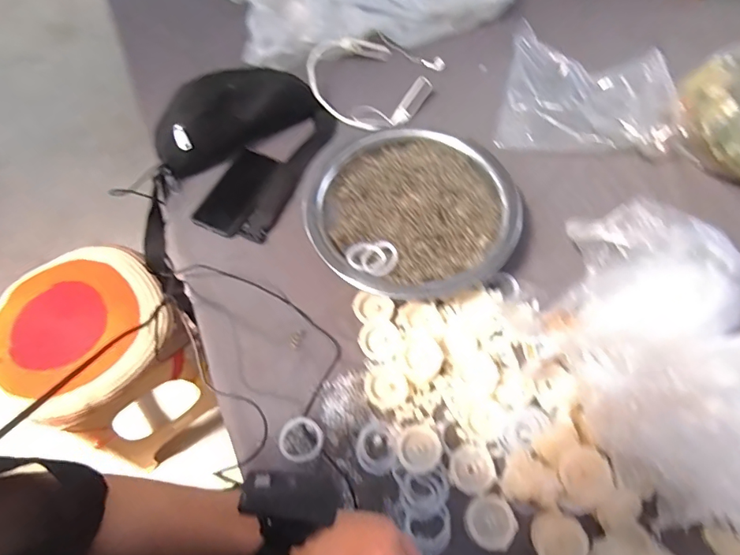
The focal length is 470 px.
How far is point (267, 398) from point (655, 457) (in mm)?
448

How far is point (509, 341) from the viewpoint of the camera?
0.65 meters

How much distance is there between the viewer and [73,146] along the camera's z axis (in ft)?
5.69

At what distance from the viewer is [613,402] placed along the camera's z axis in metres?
0.51

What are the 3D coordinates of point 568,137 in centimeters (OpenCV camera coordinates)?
(34.2, -24.2, 80.5)

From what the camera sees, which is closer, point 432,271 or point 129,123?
point 432,271

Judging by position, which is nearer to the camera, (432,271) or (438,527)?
(438,527)

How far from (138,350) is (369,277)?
469 mm

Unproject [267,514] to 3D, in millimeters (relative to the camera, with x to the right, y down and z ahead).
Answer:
(-73, 168, 331)

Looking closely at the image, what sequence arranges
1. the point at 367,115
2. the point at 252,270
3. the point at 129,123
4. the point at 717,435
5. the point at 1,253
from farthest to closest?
the point at 129,123, the point at 1,253, the point at 367,115, the point at 252,270, the point at 717,435

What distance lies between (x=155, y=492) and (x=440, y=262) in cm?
44.7

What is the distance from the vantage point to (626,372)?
538 mm

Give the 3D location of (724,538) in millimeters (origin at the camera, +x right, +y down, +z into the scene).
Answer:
(422, 311, 554)

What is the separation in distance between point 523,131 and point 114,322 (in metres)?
0.82

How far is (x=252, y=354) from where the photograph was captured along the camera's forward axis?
0.64 meters

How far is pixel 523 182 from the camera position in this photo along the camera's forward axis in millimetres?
801

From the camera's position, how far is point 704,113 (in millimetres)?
781

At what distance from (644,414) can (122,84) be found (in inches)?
78.04

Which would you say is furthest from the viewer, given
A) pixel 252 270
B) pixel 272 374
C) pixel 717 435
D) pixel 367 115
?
pixel 367 115

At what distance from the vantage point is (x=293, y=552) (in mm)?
341

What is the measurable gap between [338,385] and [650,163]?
2.207ft

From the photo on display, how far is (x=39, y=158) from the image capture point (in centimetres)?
168.8

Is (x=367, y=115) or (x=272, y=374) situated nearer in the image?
(x=272, y=374)
